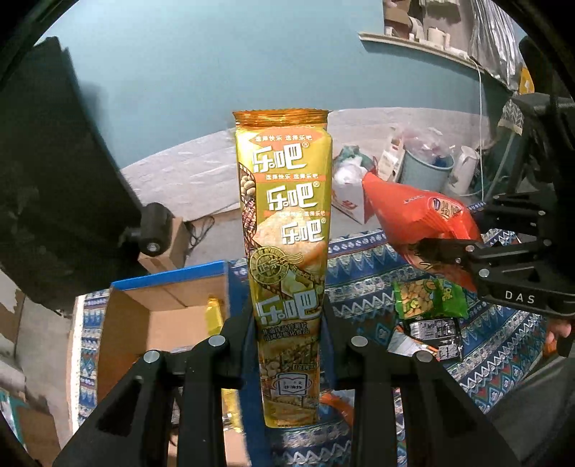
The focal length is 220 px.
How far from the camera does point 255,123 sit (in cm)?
8.2

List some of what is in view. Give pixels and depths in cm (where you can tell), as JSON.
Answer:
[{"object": "dark packet", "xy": [435, 331], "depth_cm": 26.2}, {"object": "tall gold snack pack", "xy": [286, 252], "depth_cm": 9.1}, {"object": "dark cabinet", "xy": [54, 180]}, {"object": "green peanut bag", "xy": [428, 298], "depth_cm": 27.9}, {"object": "patterned cloth", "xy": [363, 266], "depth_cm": 36.6}]

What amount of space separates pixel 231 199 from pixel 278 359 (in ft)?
3.020

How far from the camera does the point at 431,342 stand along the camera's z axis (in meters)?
0.253

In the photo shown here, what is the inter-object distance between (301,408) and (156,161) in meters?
0.916

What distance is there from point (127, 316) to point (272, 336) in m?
0.343

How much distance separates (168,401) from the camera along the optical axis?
55 millimetres

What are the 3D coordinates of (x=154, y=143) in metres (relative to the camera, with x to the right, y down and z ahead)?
(-0.498, -0.374, 0.670)

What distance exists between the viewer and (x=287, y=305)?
0.096 m

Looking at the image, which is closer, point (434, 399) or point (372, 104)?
point (434, 399)

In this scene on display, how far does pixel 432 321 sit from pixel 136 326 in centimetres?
49.8

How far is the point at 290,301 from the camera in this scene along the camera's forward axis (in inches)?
3.77

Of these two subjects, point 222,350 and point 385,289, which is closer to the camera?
point 222,350

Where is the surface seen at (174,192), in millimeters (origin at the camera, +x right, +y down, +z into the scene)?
(-484, -215, 860)

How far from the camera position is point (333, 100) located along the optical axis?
2.231 feet

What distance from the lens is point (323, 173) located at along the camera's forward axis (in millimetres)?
86

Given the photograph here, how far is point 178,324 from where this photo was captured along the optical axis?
0.342 m

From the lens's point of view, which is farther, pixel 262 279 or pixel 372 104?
pixel 372 104
